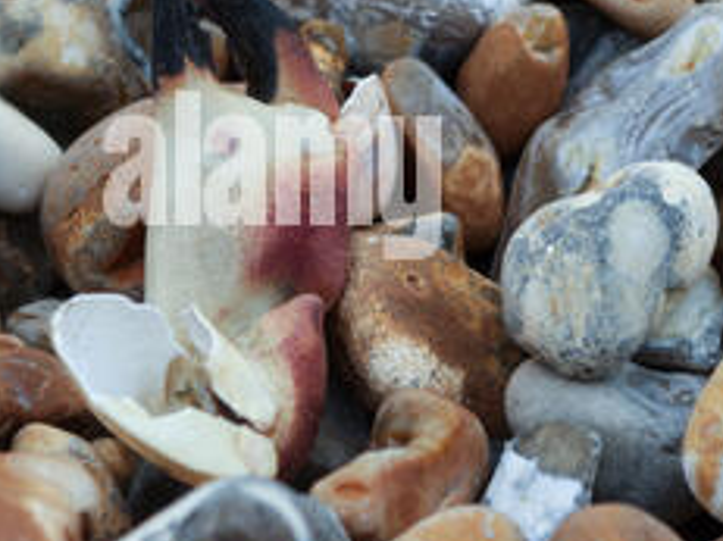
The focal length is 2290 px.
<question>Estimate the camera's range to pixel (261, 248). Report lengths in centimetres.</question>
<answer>approx. 33.2 centimetres</answer>
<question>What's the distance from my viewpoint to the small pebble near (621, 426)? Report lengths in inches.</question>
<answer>approx. 12.6 inches</answer>
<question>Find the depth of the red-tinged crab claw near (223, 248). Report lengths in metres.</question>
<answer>approx. 0.331 metres</answer>
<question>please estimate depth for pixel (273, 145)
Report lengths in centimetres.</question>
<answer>approx. 33.7 centimetres</answer>
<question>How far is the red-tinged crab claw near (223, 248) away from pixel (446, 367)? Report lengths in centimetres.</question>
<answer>approx. 3.7 centimetres</answer>
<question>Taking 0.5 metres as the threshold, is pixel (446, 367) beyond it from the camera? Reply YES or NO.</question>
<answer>NO</answer>
